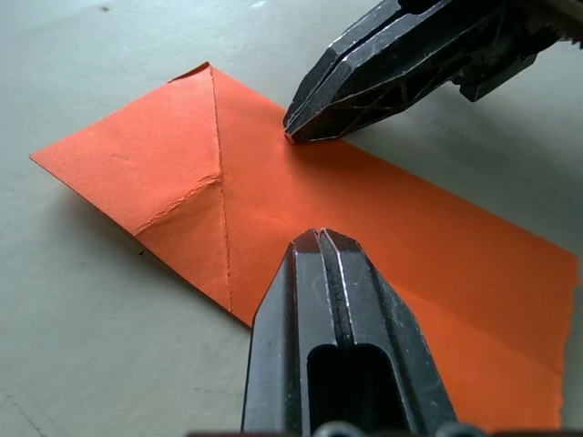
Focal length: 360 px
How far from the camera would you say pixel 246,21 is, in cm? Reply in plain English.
Measured from the camera, pixel 246,21 is 16.8 cm away.
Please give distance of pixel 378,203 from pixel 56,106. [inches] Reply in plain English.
Straight-line distance, pixel 378,203 to pixel 56,106: 4.5 in.
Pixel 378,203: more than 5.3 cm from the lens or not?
yes
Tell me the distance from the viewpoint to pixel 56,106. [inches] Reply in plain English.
In this image, the depth of pixel 56,106 is roughly 4.7 in.
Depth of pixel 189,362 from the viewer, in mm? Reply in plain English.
From the lens, pixel 189,362 is about 87 mm away.
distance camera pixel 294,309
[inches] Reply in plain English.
The depth of pixel 294,309 is 2.5 in.
